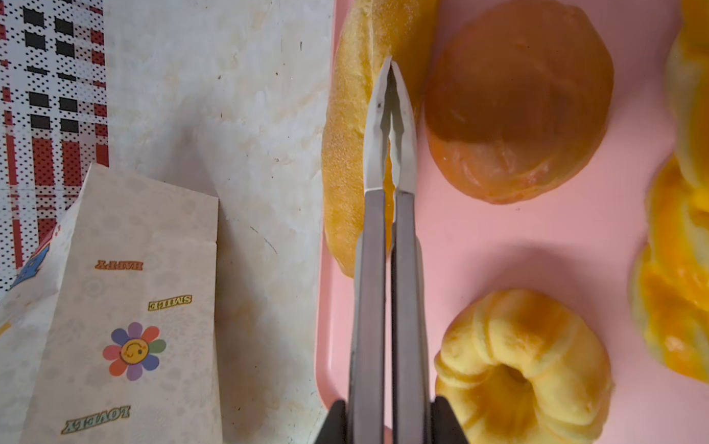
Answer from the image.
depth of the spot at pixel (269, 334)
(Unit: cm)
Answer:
Approximately 35.4 cm.
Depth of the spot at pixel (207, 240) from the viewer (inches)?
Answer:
Approximately 14.4 in.
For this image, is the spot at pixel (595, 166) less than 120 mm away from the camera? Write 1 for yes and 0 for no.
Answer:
0
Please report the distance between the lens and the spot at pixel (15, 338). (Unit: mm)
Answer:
Approximately 256 mm.
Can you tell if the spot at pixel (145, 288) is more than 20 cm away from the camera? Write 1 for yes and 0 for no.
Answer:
1
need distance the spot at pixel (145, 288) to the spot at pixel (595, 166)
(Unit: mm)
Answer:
Approximately 340 mm.
